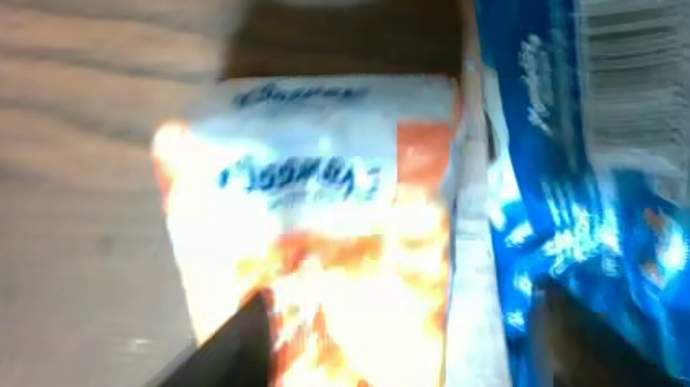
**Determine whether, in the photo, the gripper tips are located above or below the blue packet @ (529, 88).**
below

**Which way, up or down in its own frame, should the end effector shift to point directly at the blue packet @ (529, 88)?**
up

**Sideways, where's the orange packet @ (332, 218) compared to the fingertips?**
left 0.4 inches

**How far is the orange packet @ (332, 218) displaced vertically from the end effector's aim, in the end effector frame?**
up 0.8 inches

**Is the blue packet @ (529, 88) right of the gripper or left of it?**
right

